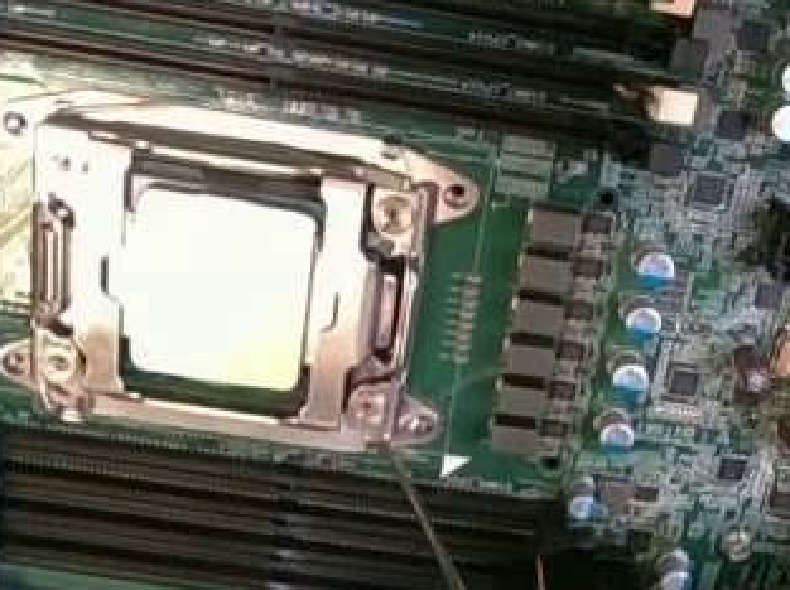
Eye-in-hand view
true width of the cpu seen at (215, 273) = 4.2 cm
Euclidean distance the green motherboard seen at (715, 210) to the cpu seen at (215, 273) = 10.9 cm
